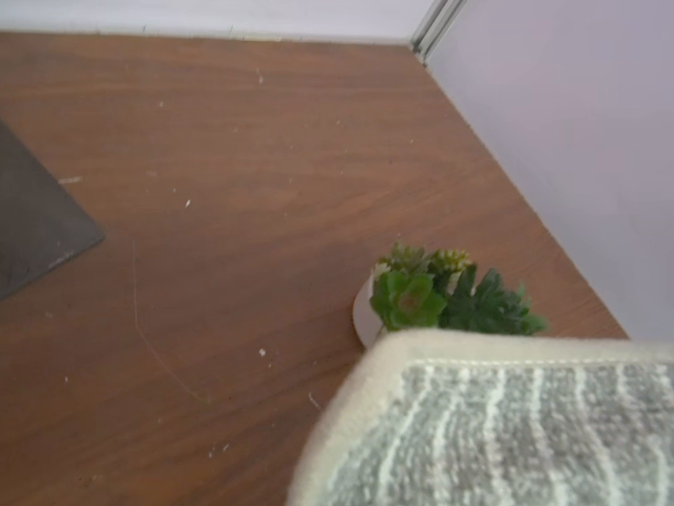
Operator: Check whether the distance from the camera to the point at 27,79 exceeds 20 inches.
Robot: nope
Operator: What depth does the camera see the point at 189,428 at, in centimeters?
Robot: roughly 29.6 centimeters
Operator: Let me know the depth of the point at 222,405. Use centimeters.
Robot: roughly 31.5 centimeters
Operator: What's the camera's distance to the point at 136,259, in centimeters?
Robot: roughly 34.4 centimeters
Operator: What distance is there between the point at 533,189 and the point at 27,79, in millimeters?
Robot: roughly 666 millimeters
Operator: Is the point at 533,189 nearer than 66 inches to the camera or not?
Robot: yep
